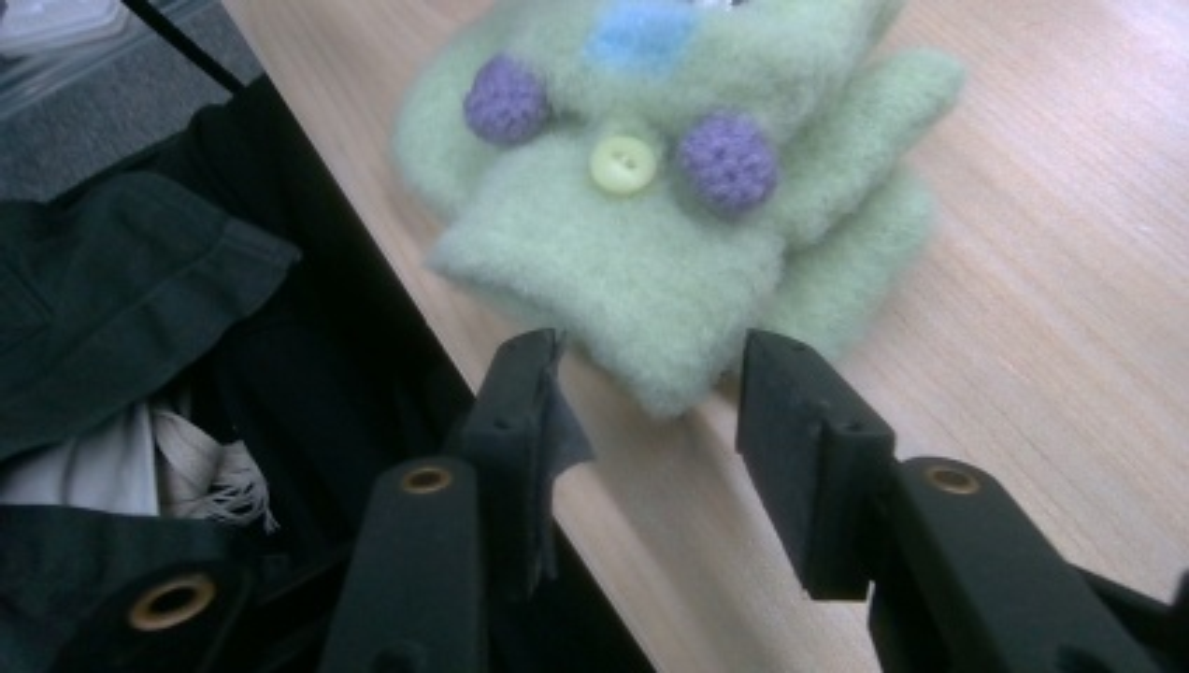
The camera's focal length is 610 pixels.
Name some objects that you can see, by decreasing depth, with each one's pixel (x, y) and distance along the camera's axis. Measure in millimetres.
dark green cloth: [107, 295]; 225 mm
white cord: [200, 478]; 220 mm
dark green cloth: [57, 565]; 192 mm
green felt plush toy: [654, 183]; 103 mm

